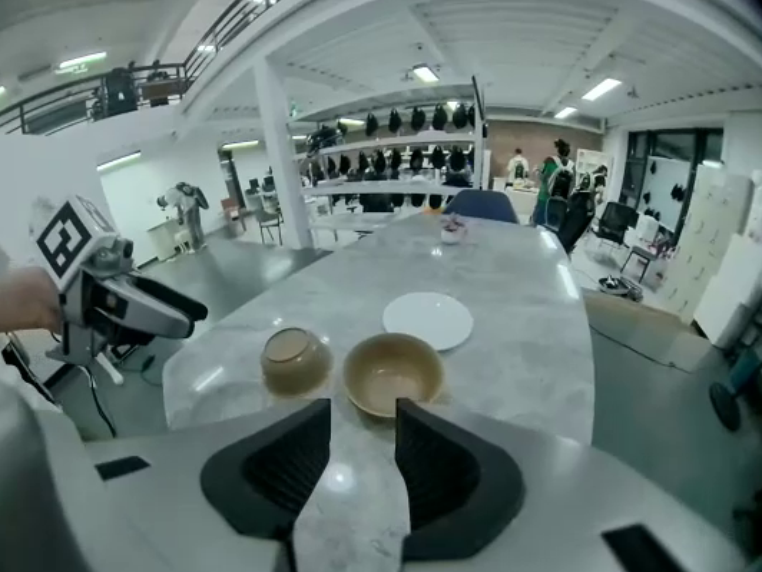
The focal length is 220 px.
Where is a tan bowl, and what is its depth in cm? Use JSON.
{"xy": [295, 363], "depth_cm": 27.2}
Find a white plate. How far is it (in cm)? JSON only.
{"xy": [439, 318], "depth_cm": 36.2}
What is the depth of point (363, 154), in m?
2.35
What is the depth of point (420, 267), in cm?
54.4
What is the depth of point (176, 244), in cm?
350.6
